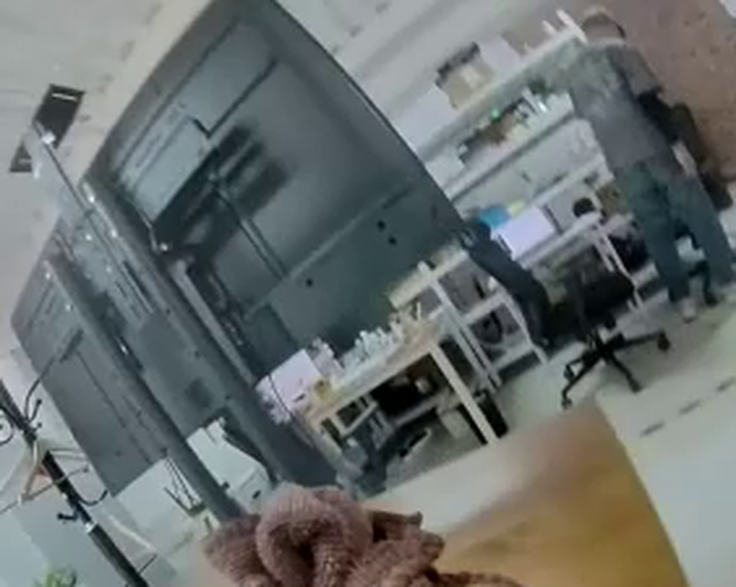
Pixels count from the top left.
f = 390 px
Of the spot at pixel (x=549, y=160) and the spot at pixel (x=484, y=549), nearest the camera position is the spot at pixel (x=484, y=549).
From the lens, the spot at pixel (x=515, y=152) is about 3078 mm away.
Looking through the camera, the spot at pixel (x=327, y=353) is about 3092 mm away.
